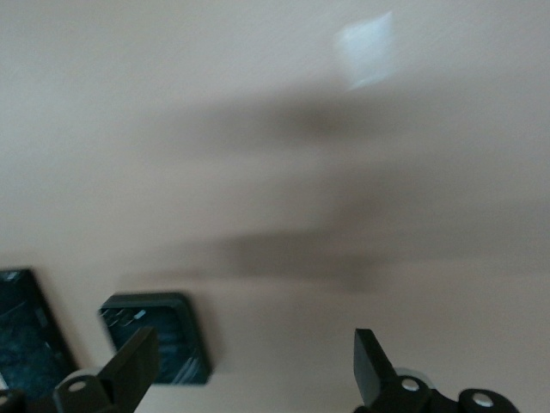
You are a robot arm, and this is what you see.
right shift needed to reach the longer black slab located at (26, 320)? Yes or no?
no

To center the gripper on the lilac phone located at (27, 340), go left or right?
left

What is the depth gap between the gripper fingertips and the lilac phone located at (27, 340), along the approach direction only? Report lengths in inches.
4.5 in

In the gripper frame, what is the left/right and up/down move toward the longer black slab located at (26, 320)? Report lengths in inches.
left by 7.9 in, then down by 1.5 in

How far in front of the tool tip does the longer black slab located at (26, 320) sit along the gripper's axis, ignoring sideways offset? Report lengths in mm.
108 mm

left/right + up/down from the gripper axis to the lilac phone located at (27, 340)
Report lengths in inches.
left by 8.1 in, then down by 2.4 in

